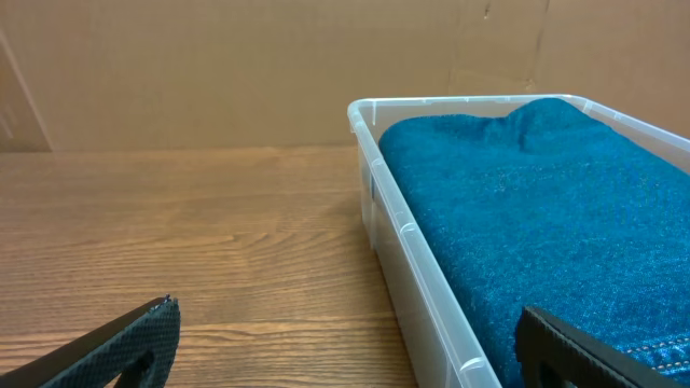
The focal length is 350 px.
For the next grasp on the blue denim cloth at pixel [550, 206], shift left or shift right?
Right.

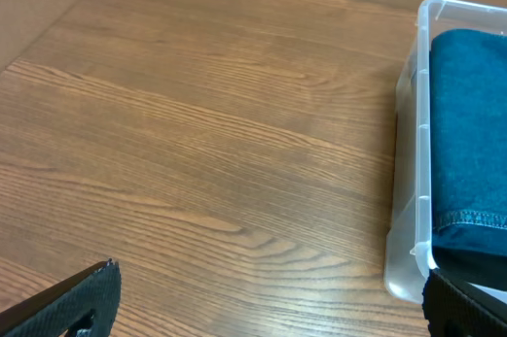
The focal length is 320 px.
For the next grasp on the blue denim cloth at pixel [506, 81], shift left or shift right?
Right.

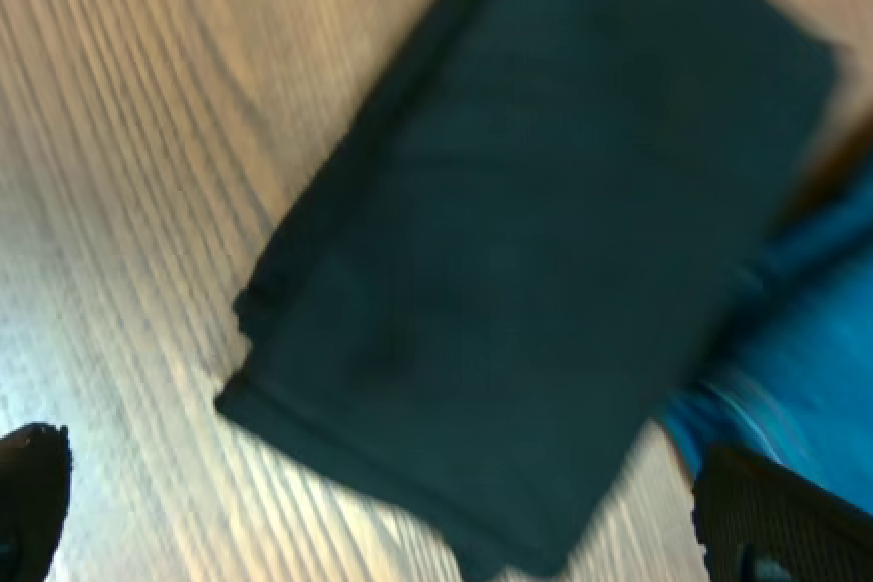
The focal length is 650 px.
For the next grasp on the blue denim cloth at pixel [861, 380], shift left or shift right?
Right.

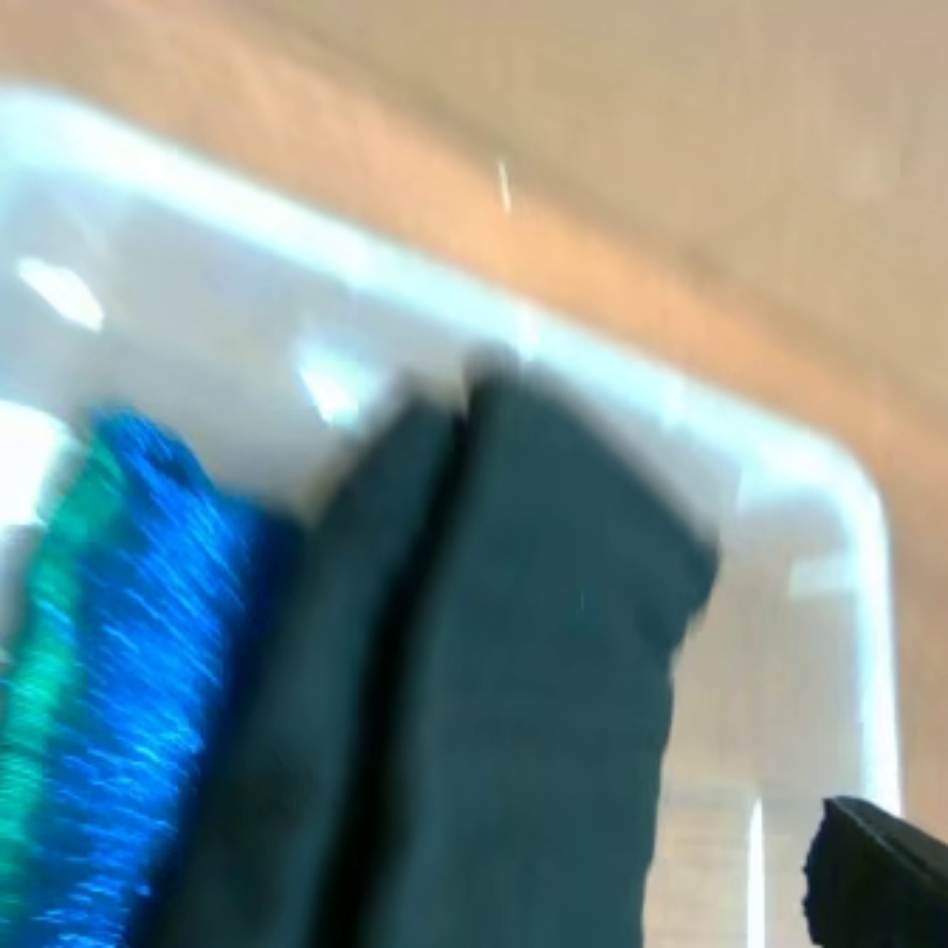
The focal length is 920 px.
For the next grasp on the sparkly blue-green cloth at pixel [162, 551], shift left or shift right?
Left.

